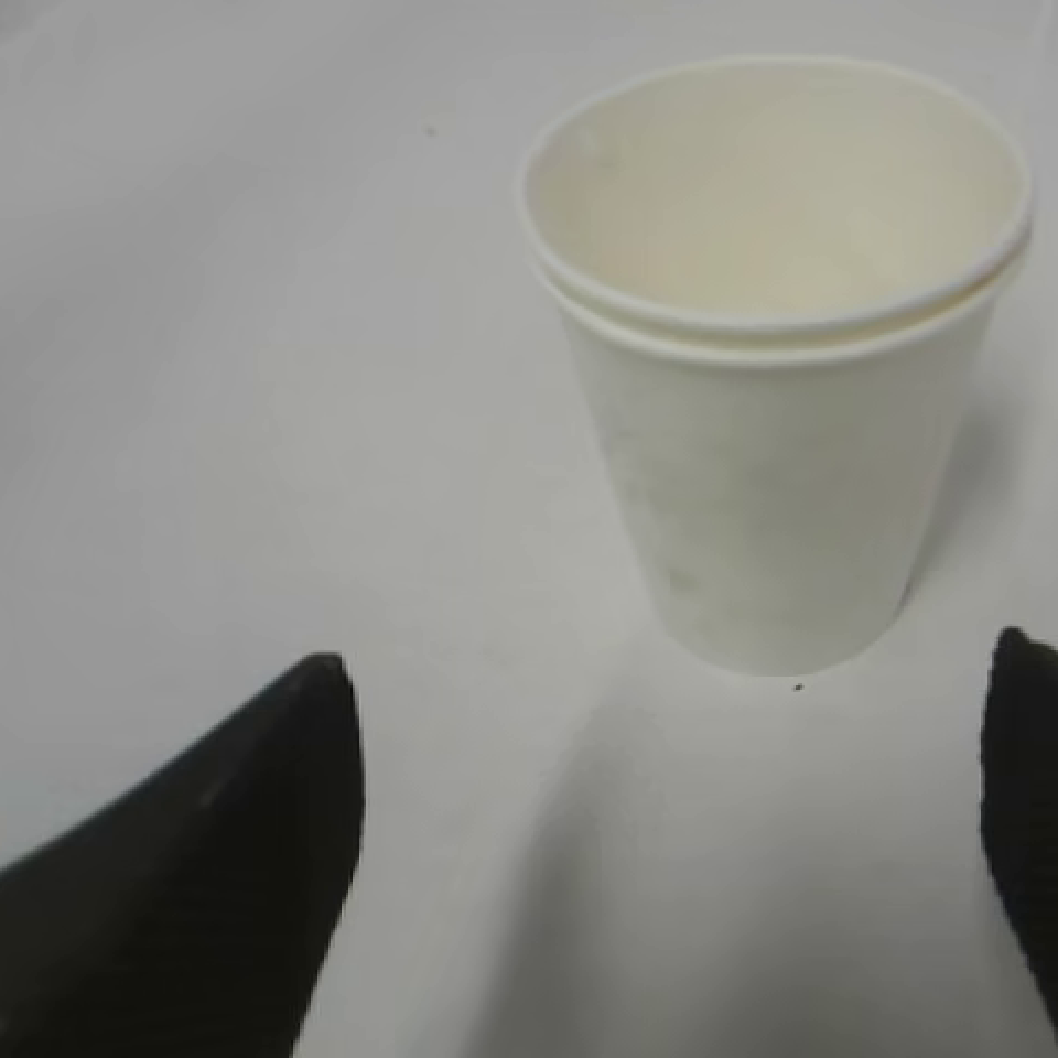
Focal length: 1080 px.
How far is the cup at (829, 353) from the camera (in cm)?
18.8
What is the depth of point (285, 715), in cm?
10.0
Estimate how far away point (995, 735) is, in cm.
11.4
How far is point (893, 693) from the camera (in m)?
0.195
